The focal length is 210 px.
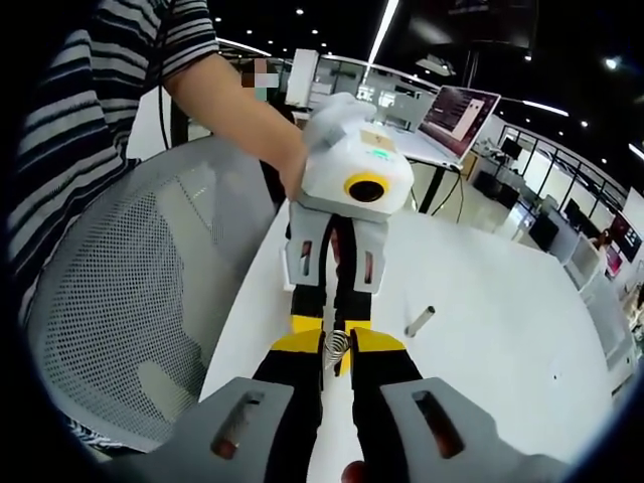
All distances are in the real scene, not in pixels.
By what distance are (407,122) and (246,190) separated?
17.129 ft

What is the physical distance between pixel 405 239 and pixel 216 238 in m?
0.344

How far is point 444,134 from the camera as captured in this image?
53.7 centimetres

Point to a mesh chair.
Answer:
(131, 303)

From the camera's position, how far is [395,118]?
14.217ft

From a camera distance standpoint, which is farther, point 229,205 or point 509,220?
point 509,220

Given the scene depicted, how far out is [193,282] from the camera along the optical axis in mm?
220

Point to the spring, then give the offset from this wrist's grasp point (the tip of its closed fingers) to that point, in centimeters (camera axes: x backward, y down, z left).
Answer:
(340, 353), offset (1.0, 0.8, -0.2)

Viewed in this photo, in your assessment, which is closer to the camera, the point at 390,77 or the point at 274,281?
the point at 274,281

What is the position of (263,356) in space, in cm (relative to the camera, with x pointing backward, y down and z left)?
(-19.4, 12.6, 7.1)

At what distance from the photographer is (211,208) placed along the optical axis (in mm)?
261

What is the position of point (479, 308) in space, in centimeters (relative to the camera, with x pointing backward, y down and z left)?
(-29.8, 12.5, -26.7)

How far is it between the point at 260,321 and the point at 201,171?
20.7 centimetres

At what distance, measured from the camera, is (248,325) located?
0.718 ft

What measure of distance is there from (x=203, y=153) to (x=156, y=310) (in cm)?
20.6

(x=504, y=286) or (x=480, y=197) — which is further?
(x=480, y=197)

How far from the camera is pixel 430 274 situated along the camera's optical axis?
13.66 inches

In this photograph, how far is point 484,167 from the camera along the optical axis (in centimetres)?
376.7

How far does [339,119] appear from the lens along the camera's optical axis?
121mm
